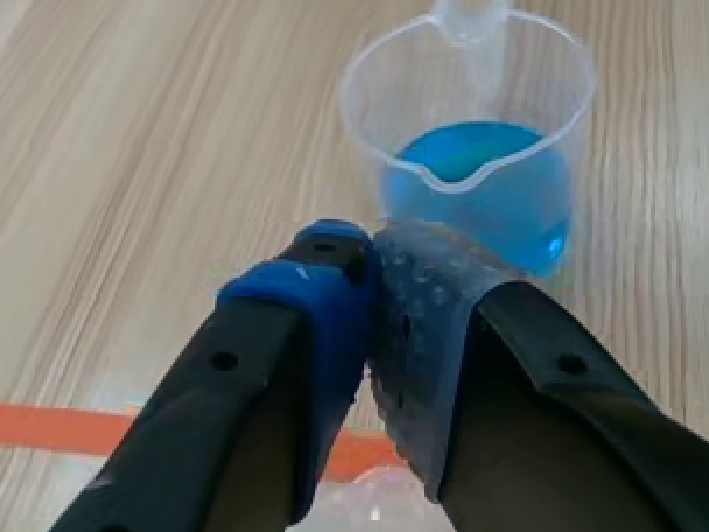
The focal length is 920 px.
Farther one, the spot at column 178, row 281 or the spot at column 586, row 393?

The spot at column 178, row 281

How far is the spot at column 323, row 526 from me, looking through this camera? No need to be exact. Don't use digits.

Three hundred twenty-seven millimetres

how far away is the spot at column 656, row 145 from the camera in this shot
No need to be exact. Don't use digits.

Four hundred twenty-seven millimetres

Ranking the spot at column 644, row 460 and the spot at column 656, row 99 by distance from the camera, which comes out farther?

The spot at column 656, row 99

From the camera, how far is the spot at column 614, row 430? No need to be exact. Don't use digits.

Eighty-one millimetres

